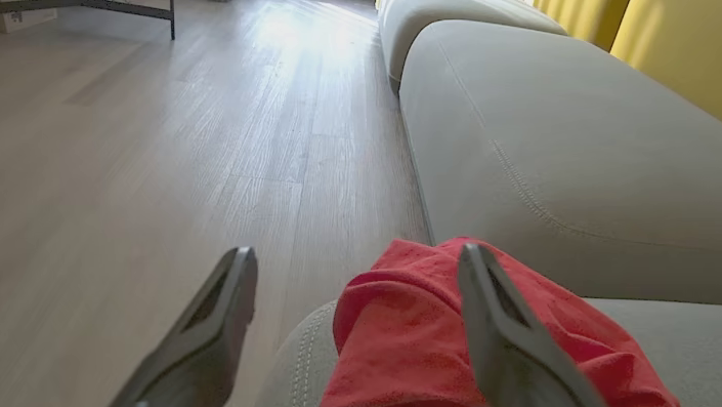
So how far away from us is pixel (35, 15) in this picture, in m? Maybe 2.174 m.
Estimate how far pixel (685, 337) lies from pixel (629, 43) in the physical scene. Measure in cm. 128.6 cm
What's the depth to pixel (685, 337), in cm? It's 41.4 cm away.
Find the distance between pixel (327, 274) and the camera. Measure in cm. Estimated at 100.8 cm.
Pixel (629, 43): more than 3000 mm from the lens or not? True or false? False
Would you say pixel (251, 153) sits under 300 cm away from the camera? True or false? True
